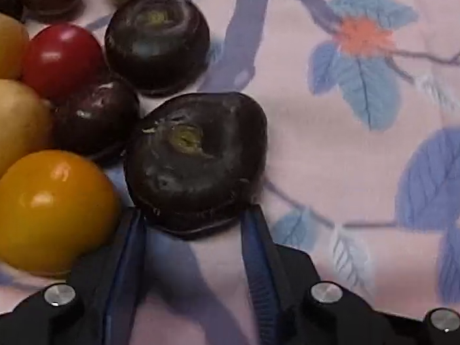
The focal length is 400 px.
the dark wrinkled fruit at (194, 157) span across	4.2 cm
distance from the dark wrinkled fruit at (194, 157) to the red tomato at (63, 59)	6.1 cm
